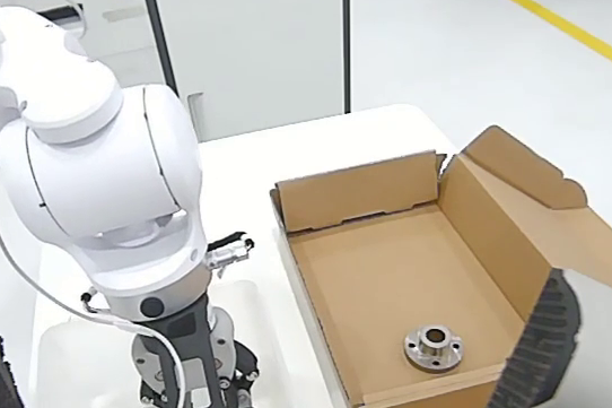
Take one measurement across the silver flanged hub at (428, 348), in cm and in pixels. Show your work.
Real span ≈ 5.6 cm
Opposite edges: (404, 348), (462, 348)
Span in pixels = 462 - 404 = 58 px
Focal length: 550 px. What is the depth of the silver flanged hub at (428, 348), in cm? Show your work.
Depth = focal length * real span / span in pixels = 550 * 5.6 / 58 = 53.1 cm
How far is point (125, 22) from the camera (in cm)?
98.5
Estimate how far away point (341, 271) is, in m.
0.624
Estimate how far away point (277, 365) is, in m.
0.542
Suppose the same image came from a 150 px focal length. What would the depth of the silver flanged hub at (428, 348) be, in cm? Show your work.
Depth = focal length * real span / span in pixels = 150 * 5.6 / 58 = 14.5 cm
